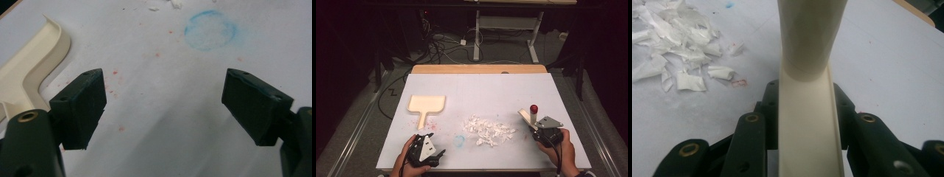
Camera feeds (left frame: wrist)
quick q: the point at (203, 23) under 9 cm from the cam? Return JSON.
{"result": false}
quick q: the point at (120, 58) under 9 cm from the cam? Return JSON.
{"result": false}
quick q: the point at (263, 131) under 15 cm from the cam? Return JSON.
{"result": true}
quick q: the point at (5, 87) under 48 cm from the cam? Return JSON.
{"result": true}
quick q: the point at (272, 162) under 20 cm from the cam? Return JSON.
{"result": true}
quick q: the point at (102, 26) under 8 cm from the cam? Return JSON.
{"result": false}
